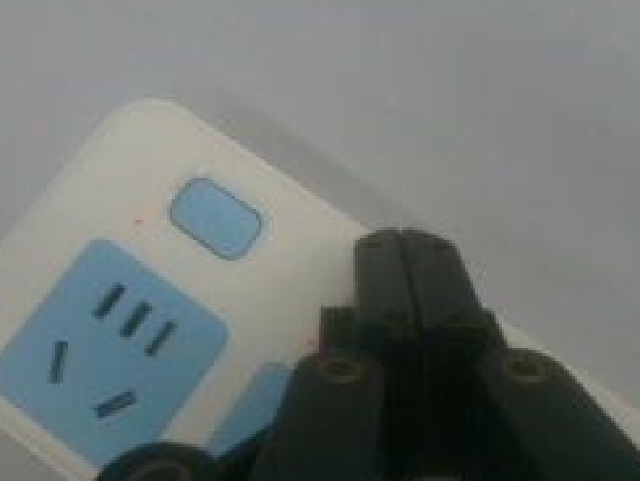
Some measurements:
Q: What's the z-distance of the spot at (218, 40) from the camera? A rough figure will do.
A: 16 centimeters
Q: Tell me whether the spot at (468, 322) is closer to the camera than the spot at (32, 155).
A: Yes
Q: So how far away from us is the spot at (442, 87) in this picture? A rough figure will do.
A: 15 centimeters
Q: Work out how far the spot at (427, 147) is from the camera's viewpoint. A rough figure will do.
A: 15 centimeters
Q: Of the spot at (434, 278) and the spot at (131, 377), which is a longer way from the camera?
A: The spot at (131, 377)
